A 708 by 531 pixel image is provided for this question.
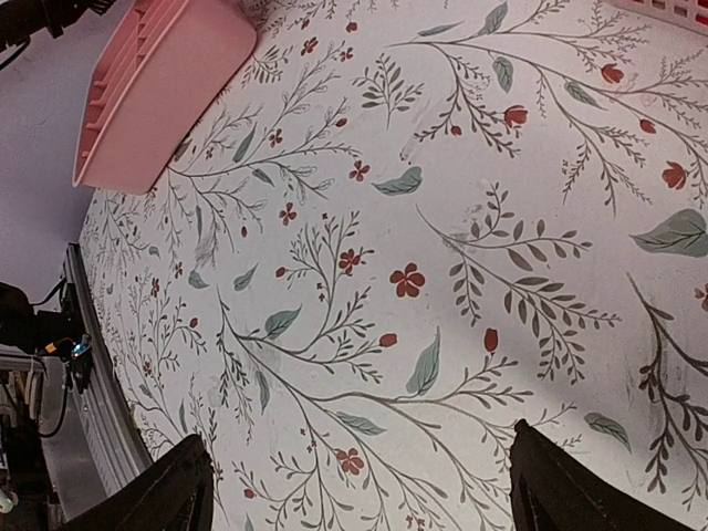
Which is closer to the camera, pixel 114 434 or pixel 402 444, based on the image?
pixel 402 444

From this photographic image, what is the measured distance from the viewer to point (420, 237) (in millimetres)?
174

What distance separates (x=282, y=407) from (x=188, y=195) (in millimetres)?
205

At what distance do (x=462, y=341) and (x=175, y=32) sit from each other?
12.09 inches

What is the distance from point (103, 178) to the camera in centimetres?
33.1

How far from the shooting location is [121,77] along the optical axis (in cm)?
38.3

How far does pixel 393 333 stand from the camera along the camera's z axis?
174mm

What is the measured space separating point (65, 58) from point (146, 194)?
0.35m

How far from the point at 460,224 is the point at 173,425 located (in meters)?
0.27

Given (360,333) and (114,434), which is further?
(114,434)

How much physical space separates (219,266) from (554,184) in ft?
0.72

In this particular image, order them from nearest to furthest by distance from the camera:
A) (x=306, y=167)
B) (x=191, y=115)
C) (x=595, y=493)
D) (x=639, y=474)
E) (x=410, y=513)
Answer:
(x=595, y=493) → (x=639, y=474) → (x=410, y=513) → (x=306, y=167) → (x=191, y=115)

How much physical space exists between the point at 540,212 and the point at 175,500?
0.16m

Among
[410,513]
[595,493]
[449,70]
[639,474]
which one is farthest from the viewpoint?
[449,70]

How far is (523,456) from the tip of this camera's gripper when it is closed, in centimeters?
4.5

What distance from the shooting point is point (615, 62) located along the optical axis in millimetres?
129

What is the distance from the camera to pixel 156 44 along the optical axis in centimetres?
24.2

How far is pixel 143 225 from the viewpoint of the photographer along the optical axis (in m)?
0.36

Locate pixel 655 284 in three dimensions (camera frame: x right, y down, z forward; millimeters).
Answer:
(114, 8, 112)

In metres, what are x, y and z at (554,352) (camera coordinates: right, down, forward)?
(0.078, 0.035, 0.131)

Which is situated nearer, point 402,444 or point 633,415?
point 633,415

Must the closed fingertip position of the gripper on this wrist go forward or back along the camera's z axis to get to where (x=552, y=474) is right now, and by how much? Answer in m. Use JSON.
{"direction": "back", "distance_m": 0.023}

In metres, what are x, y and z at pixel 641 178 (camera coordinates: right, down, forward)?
(0.115, -0.034, 0.120)

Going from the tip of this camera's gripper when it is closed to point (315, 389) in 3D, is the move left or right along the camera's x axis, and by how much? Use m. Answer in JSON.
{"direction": "left", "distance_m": 0.023}

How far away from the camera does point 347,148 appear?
210mm

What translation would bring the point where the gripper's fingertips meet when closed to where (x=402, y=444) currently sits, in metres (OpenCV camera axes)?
(0.020, 0.031, 0.067)

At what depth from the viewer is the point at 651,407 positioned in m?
0.10
